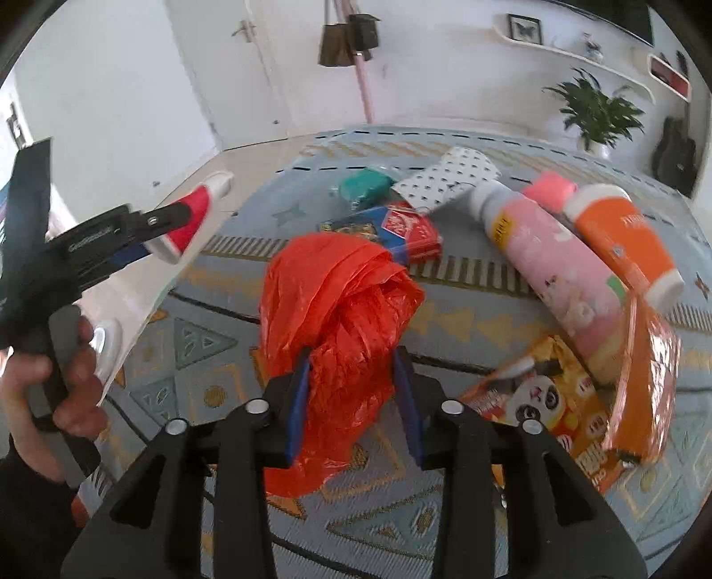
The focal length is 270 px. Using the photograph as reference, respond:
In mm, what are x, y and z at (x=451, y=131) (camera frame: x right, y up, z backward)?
(149, 247, -360)

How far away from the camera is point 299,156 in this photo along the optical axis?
15.08 inches

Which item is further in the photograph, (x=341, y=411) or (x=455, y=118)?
(x=455, y=118)

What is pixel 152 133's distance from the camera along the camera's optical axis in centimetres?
137.1

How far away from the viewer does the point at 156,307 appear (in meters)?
0.231

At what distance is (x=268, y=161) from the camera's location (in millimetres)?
1504

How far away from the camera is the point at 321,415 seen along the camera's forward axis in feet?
0.333

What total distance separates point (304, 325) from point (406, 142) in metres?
0.350

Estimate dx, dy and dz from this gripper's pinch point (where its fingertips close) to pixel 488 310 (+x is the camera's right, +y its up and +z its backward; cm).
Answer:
(8.7, 2.2, -3.7)

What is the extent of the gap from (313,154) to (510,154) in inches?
11.29

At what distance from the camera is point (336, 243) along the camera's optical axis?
0.123 m

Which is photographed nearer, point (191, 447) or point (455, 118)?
point (191, 447)

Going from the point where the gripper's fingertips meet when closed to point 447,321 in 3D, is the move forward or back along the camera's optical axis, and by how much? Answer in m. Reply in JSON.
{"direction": "forward", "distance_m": 0.039}

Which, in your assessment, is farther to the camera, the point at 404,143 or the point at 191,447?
the point at 404,143

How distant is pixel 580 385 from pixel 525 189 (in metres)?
0.195

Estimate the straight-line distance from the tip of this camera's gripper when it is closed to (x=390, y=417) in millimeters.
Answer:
38

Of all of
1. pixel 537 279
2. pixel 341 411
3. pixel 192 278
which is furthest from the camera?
pixel 192 278

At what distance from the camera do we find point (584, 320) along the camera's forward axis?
0.110 metres

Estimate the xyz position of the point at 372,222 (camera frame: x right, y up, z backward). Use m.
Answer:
(0.013, 0.053, -0.214)

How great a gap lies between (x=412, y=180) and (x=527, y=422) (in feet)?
0.664

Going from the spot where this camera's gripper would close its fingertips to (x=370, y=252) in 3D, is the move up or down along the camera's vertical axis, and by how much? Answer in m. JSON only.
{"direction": "up", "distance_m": 0.052}

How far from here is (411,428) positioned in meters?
0.076

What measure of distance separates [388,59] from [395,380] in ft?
5.510

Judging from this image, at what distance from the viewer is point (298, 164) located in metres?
0.363

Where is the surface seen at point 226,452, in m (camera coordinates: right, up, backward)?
(-0.033, -0.041, -0.054)

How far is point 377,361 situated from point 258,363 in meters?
0.101

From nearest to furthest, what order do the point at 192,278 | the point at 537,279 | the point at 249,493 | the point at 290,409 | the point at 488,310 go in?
1. the point at 249,493
2. the point at 290,409
3. the point at 537,279
4. the point at 488,310
5. the point at 192,278
